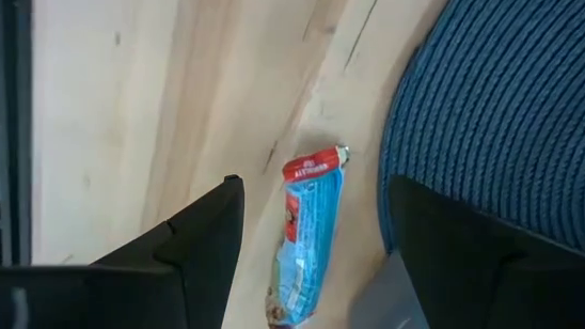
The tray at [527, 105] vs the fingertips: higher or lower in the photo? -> Higher.
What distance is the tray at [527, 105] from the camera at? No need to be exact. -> 160 millimetres.
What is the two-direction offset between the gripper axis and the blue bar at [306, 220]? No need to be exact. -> Left: 3 millimetres / down: 45 millimetres.
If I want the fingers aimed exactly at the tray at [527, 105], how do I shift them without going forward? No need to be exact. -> Right: 99 millimetres / up: 12 millimetres.
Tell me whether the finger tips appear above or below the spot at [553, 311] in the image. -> Above.
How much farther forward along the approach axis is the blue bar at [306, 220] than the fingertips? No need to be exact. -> 52 millimetres.
